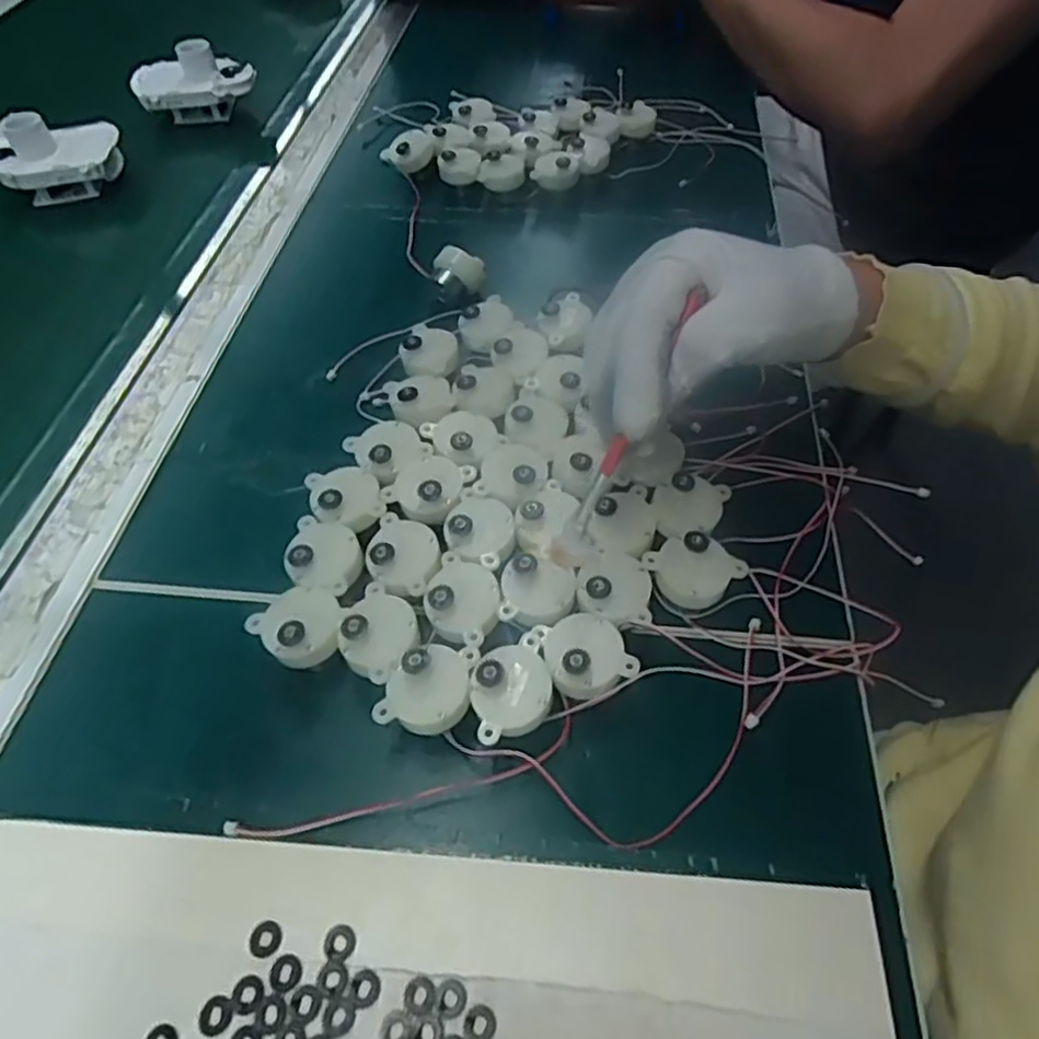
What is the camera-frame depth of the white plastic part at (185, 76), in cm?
62.7
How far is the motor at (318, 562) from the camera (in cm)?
33.4
